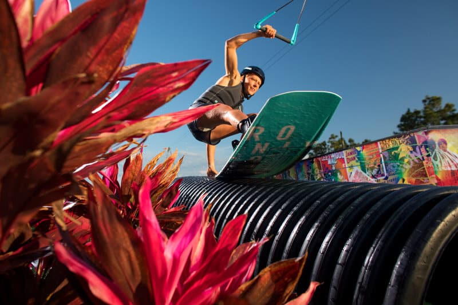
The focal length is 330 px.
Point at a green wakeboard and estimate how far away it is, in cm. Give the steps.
Pixel: (281, 133)
Edge pixels: (216, 177), (331, 92)
Apparent size = sqrt((331 - 216)^2 + (177 - 92)^2) = 143 px
Real size: about 102.5 cm
Distance = focal length * real size / apparent size = 330 * 102.5 / 143 = 236.5 cm
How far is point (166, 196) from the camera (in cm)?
90.9
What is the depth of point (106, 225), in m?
0.453
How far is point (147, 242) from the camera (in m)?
0.469
